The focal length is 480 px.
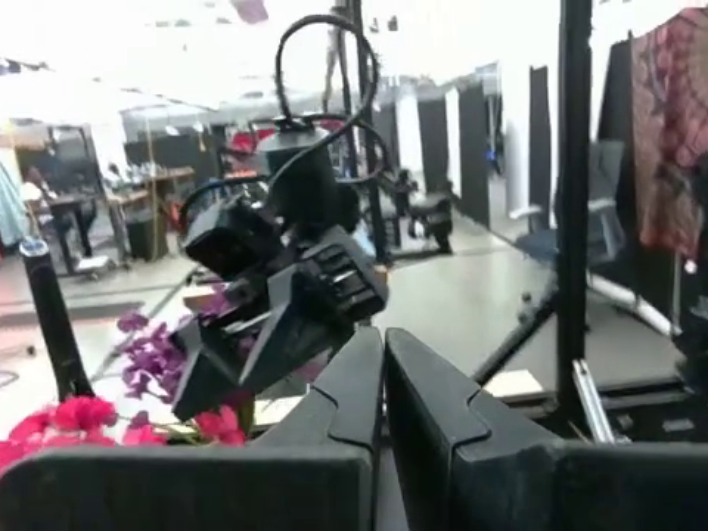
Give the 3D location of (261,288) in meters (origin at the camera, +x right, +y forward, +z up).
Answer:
(-0.063, 0.325, -0.016)

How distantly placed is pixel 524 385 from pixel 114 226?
5492 mm

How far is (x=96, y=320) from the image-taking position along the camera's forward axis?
3.921m

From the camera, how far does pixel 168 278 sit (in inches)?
195.78

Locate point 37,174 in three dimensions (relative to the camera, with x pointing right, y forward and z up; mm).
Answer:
(-3415, 5040, 978)

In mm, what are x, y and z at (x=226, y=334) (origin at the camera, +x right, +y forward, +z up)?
(-90, 336, -49)

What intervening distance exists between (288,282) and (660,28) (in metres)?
3.117

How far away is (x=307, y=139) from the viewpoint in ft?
1.181

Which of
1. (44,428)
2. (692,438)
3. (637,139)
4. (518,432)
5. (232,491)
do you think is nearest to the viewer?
(232,491)

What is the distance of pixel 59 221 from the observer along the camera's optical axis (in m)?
5.204

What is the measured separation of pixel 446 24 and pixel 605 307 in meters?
3.295

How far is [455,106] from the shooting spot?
17.203ft

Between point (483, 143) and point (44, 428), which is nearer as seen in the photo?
point (44, 428)

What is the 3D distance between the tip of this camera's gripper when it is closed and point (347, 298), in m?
0.193

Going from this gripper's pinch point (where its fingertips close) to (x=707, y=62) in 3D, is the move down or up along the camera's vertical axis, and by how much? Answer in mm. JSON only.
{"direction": "up", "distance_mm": 981}

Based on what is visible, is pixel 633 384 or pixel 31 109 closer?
pixel 633 384

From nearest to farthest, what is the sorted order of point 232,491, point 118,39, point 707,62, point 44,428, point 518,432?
point 232,491 → point 518,432 → point 44,428 → point 707,62 → point 118,39

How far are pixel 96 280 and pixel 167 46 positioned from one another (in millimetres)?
2568

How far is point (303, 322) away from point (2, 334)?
449.8cm

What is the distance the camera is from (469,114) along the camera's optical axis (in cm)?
519.6

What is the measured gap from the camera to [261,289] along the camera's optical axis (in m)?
0.324

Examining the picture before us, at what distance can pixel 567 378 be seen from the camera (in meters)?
0.780

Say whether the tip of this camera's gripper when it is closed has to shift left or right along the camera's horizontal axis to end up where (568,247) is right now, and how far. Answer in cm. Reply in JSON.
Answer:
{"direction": "right", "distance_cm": 31.4}

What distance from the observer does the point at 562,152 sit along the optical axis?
0.690 meters

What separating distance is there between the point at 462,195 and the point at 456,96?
3.533ft

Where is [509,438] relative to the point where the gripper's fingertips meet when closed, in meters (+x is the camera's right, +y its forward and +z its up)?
(0.012, -0.049, -0.002)

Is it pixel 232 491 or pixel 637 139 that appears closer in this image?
pixel 232 491
